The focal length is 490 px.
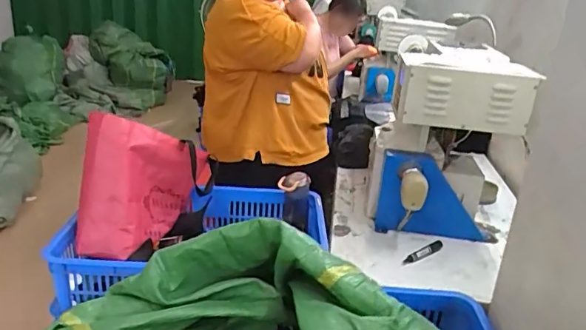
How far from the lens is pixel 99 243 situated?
3.645 feet

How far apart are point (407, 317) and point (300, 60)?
832mm

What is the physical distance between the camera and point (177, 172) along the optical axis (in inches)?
49.11

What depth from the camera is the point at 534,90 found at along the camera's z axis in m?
1.067

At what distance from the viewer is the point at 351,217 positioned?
1258 millimetres

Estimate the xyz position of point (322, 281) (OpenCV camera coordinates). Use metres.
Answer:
(0.037, 0.142, 0.599)

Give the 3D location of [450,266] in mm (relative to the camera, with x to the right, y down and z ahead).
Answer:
(352, 228, 1099)

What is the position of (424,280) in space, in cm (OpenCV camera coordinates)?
(28.5, 25.1, 106.5)

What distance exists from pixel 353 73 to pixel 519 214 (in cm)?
206.1

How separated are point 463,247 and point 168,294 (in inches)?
28.68

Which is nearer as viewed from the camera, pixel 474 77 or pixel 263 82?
pixel 474 77

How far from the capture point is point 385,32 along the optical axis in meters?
2.175

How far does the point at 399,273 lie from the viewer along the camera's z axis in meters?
1.064

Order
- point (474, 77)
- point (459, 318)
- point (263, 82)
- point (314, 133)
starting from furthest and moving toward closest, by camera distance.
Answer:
1. point (314, 133)
2. point (263, 82)
3. point (474, 77)
4. point (459, 318)

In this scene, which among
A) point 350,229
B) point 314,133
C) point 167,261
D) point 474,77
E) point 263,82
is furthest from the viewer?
point 314,133

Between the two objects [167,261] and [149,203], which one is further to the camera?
[149,203]

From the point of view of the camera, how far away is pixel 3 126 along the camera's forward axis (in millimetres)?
2559

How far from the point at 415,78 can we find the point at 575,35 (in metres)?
0.316

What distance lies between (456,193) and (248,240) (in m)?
0.731

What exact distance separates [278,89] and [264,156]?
0.200 meters

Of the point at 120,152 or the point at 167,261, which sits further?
the point at 120,152

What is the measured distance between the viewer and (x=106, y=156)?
1132mm

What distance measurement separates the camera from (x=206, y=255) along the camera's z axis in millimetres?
726
